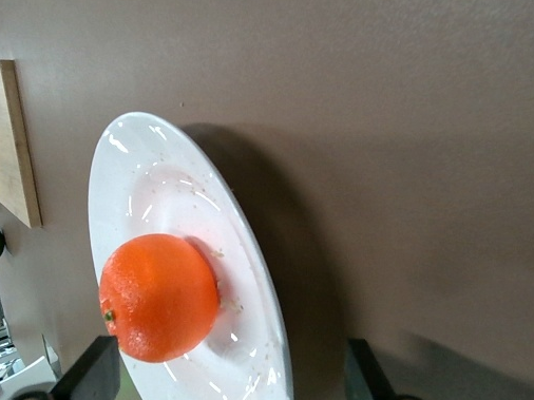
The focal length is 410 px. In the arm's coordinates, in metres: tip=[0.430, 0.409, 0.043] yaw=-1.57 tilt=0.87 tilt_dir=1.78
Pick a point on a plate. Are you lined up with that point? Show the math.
Plate: at (221, 399)
Where the gripper would land if lowered straight down: (319, 305)
Error right in the picture ≈ -0.063 m
Error up in the picture ≈ -0.086 m
Picture right, in the arm's axes = (cos(yaw), sin(yaw)) = (cos(-1.57), sin(-1.57)) = (0.001, -1.000)
Picture up, in the arm's axes = (-sin(yaw), cos(yaw)) = (1.000, 0.001)
Move = error right × picture right + error up × picture up = -0.063 × (0.001, -1.000) + (-0.086) × (1.000, 0.001) = (-0.086, 0.063) m
Target = tip + move = (0.430, 0.409) + (-0.086, 0.063) = (0.344, 0.472) m
Distance to move = √((-0.086)² + 0.063²) = 0.107 m
Lined up (within 0.02 m)? 0.107 ≥ 0.02, so no
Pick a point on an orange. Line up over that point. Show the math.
Orange: at (159, 300)
Where the gripper would land if lowered straight down: (319, 305)
Error right in the picture ≈ -0.072 m
Error up in the picture ≈ -0.009 m
Picture right, in the arm's axes = (cos(yaw), sin(yaw)) = (cos(-1.57), sin(-1.57)) = (0.001, -1.000)
Picture up, in the arm's axes = (-sin(yaw), cos(yaw)) = (1.000, 0.001)
Move = error right × picture right + error up × picture up = -0.072 × (0.001, -1.000) + (-0.009) × (1.000, 0.001) = (-0.009, 0.072) m
Target = tip + move = (0.430, 0.409) + (-0.009, 0.072) = (0.421, 0.481) m
Distance to move = √((-0.009)² + 0.072²) = 0.073 m
Lined up before the move (within 0.02 m)? 0.073 ≥ 0.02, so no
